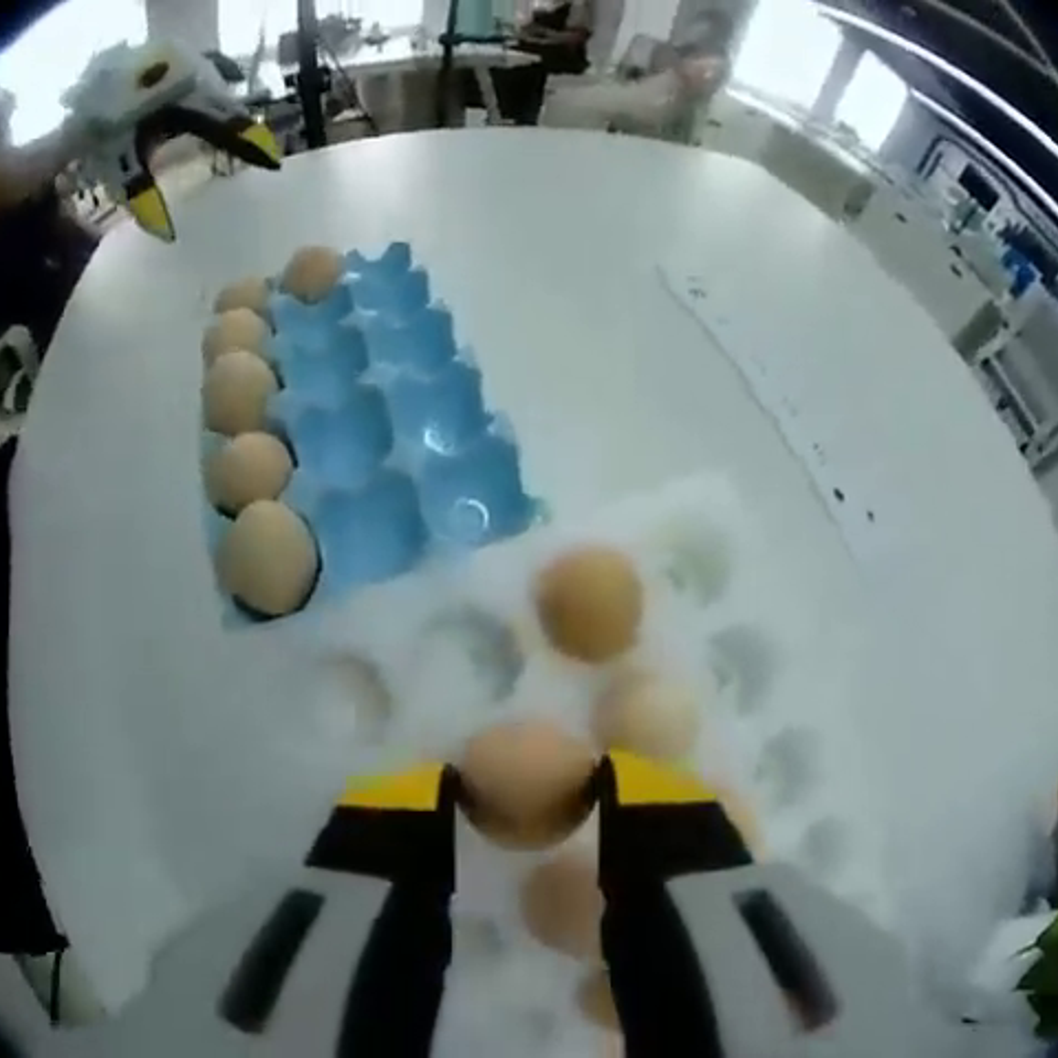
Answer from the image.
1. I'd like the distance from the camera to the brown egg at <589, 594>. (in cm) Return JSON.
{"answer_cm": 16.3}
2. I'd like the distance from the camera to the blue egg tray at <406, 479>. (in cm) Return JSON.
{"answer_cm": 18.7}
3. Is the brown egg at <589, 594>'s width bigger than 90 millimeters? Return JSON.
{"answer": false}
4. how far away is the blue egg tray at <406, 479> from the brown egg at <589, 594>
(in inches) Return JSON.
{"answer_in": 3.5}
